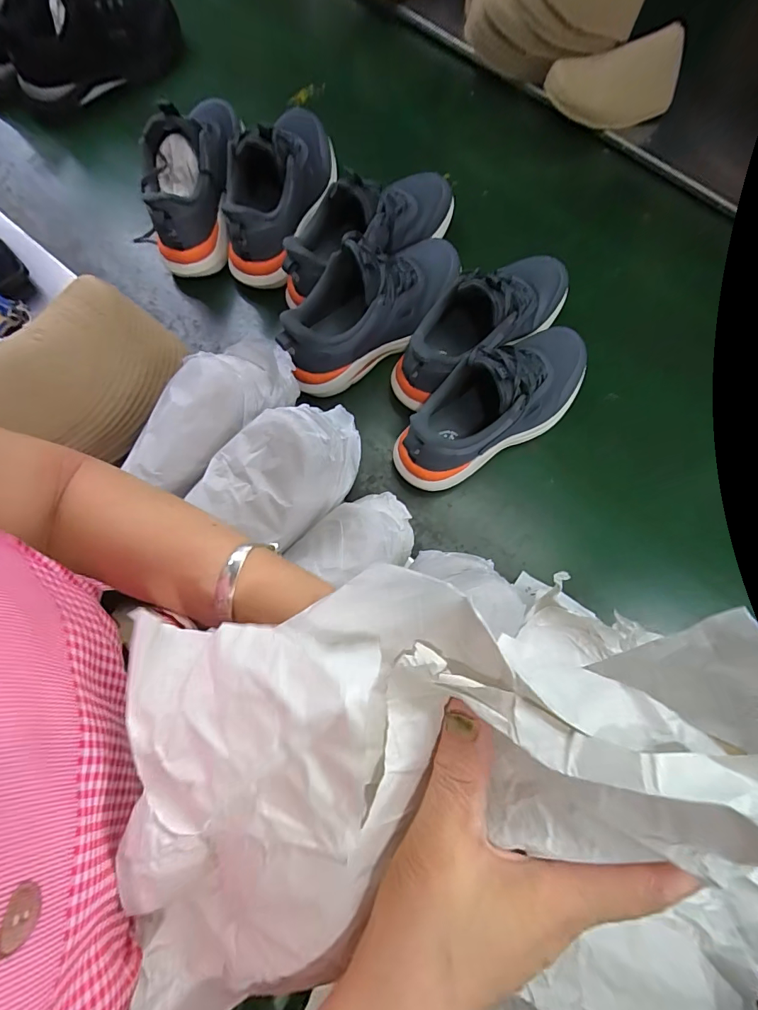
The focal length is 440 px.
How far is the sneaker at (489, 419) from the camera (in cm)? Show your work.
Edges: (393, 461), (586, 346)
Physical size parallel to the image plane ≈ 27.8 cm
Size in pixels = √((586 - 393)² + (461 - 346)²) = 225 px
Distance from the camera = focal length · physical size / size in pixels = 440 · 27.8 / 225 = 54.4 cm
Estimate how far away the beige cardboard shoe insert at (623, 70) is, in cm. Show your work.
Edges: (544, 96), (683, 50)
Physical size parallel to the image plane ≈ 22.5 cm
Size in pixels = √((683 - 544)² + (96 - 50)²) = 146 px
Distance from the camera = focal length · physical size / size in pixels = 440 · 22.5 / 146 = 67.8 cm
